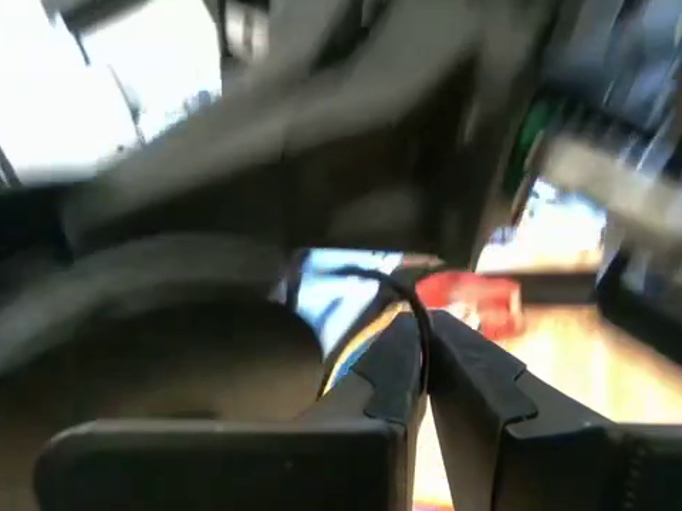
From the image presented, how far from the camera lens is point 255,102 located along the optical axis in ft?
0.29

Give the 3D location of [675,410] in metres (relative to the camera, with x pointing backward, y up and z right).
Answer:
(-0.361, -0.131, 0.281)

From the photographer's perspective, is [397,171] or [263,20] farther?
[263,20]

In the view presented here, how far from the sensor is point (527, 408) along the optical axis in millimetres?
59

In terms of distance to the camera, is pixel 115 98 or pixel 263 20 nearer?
pixel 263 20

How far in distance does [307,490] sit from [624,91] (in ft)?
0.33

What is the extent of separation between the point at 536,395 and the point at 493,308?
0.48 meters

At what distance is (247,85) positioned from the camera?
0.09 meters

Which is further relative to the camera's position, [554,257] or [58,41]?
[58,41]

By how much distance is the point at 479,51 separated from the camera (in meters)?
0.08

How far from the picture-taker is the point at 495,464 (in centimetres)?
5.9

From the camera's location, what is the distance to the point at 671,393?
0.38 meters

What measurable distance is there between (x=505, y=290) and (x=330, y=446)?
51.1 cm

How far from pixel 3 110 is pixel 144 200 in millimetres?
4291

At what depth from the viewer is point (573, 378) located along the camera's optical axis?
0.43m

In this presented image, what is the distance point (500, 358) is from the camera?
76mm

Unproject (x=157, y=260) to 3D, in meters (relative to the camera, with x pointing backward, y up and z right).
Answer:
(-0.086, -0.001, -0.033)
